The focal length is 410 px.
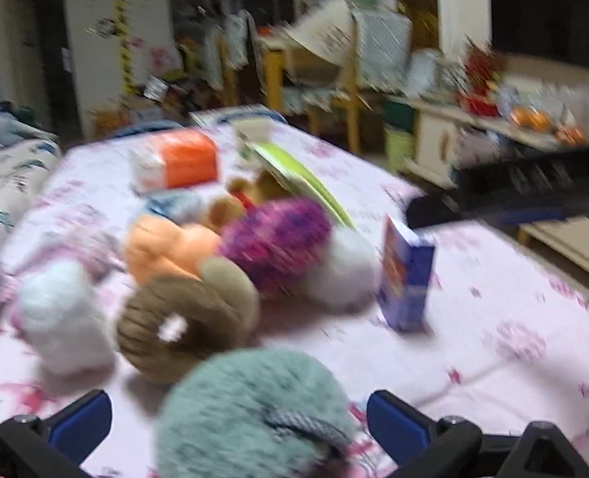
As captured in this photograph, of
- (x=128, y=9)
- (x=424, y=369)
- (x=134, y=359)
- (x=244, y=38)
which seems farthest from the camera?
(x=128, y=9)

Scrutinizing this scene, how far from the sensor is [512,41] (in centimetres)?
136.5

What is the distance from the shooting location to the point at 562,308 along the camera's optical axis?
29.0cm

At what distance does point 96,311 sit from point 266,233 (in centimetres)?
11.4

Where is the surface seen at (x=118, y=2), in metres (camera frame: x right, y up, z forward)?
(-1.552, 2.336, 3.199)

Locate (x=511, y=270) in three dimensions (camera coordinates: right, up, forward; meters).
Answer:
(0.203, -0.022, 0.345)

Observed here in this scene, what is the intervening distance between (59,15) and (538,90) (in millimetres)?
4328

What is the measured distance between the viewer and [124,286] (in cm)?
31.6

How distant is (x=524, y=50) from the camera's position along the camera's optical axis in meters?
1.327

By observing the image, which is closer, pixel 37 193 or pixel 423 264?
pixel 423 264

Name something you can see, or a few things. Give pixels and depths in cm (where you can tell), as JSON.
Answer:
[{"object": "brown ring plush", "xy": [182, 325]}, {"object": "purple-pink knitted plush", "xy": [275, 237], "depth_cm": 25.8}, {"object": "pink tablecloth", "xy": [489, 309], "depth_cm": 29.0}, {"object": "teal fluffy ball", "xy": [248, 424]}, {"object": "orange plush", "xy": [166, 248], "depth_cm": 27.9}, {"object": "white plush", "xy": [61, 320], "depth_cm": 19.8}]

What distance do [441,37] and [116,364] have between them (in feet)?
6.723

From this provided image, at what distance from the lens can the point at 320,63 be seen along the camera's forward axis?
76.74 inches

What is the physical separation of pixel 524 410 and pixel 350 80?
188.4cm

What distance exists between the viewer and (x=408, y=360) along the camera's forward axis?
0.791 ft

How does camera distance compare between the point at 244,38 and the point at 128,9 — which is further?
the point at 128,9

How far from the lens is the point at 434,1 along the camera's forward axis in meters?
1.735

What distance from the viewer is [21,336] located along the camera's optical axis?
0.253m
